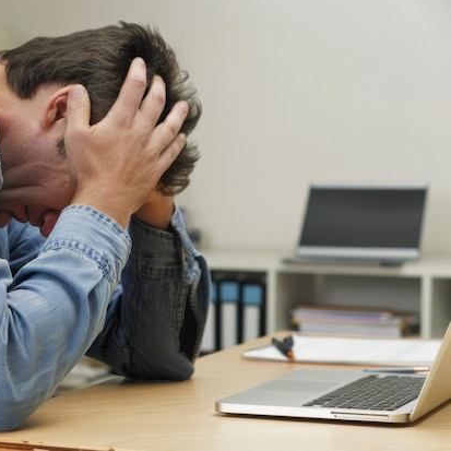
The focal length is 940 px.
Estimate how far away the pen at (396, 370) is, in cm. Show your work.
Edges: (365, 371), (430, 369)
Actual size parallel to the image plane ≈ 9.3 cm
Size in pixels = sqrt((430 - 365)^2 + (371 - 369)^2) = 65 px
Distance = focal length * actual size / size in pixels = 940 * 9.3 / 65 = 134.5 cm
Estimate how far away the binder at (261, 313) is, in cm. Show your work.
Edges: (243, 281), (243, 341)
Actual size parallel to the image plane ≈ 19.8 cm
Size in pixels = 341 - 281 = 60 px
Distance = focal length * actual size / size in pixels = 940 * 19.8 / 60 = 310.2 cm
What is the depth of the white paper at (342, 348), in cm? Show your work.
Edges: (244, 351), (435, 358)
Actual size parallel to the image plane ≈ 31.8 cm
Size in pixels = sqrt((435 - 244)^2 + (358 - 351)^2) = 191 px
Distance = focal length * actual size / size in pixels = 940 * 31.8 / 191 = 156.5 cm
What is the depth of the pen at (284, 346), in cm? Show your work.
Edges: (289, 335), (289, 360)
Actual size parallel to the image plane ≈ 4.0 cm
Size in pixels = 360 - 335 = 25 px
Distance = focal length * actual size / size in pixels = 940 * 4.0 / 25 = 150.4 cm
